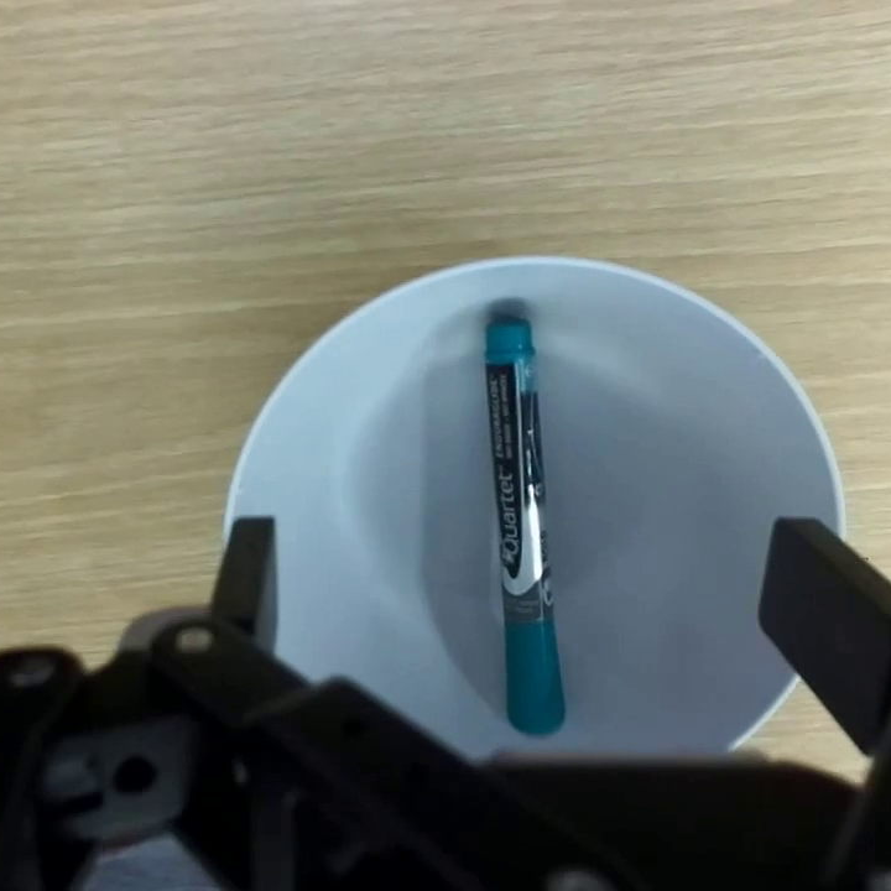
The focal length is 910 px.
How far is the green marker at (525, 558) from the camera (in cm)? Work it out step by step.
Physical size ≈ 13.9 cm
Edge pixels: (510, 315), (537, 735)
Size in pixels = √((537 - 510)² + (735 - 315)²) = 421 px
Distance = focal length · physical size / size in pixels = 910 · 13.9 / 421 = 30.0 cm
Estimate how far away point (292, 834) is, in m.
0.098
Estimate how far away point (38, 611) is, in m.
0.336
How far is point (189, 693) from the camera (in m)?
0.105
